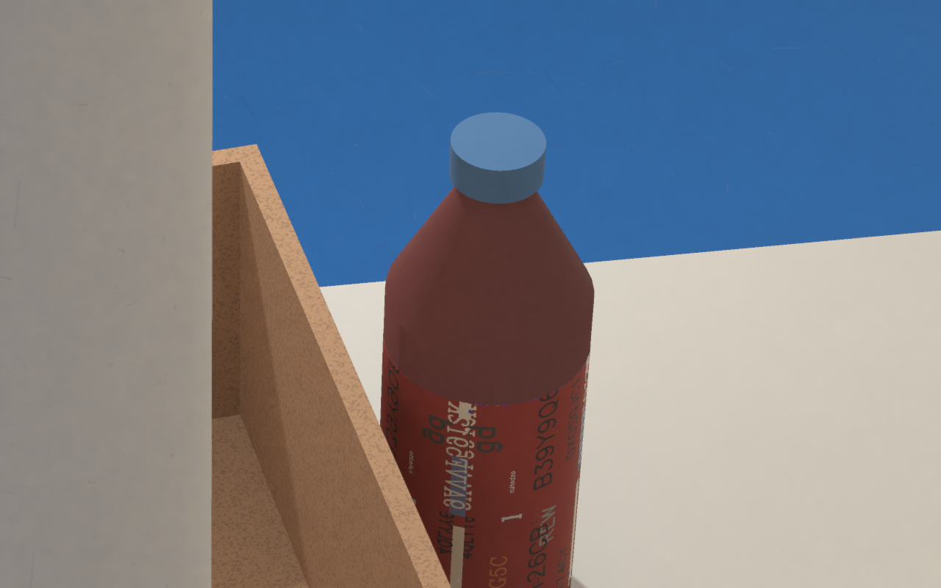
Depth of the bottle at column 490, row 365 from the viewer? Approx. 113.3 cm.
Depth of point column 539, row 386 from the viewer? Approx. 114.5 cm.
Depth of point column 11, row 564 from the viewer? Approx. 59.0 cm.
